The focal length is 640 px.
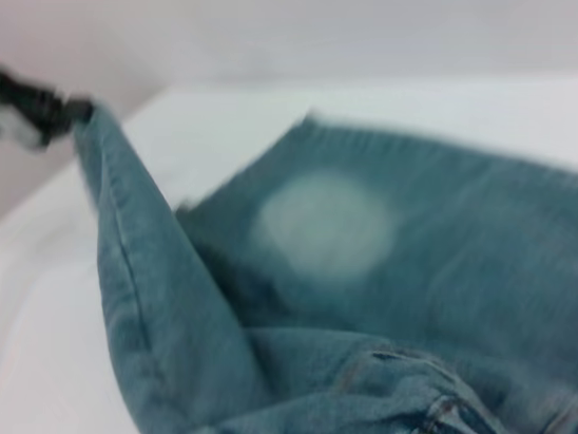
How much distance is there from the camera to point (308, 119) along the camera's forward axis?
24.92 inches

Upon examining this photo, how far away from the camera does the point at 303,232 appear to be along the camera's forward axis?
1.628ft

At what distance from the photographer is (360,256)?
443 millimetres

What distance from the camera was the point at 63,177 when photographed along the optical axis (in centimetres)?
87.9

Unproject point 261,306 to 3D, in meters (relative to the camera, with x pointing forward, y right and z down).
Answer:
(0.449, -0.019, 0.063)

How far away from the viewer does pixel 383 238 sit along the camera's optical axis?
0.45 metres

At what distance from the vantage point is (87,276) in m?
0.62

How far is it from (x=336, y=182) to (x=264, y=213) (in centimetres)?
6.9

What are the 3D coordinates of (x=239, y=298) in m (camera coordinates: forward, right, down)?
(0.465, -0.035, 0.059)

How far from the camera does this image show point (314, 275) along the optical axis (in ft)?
1.48

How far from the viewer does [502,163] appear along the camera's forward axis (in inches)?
17.59

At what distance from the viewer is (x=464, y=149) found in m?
0.48

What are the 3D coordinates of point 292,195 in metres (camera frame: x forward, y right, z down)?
(0.546, 0.003, -0.018)
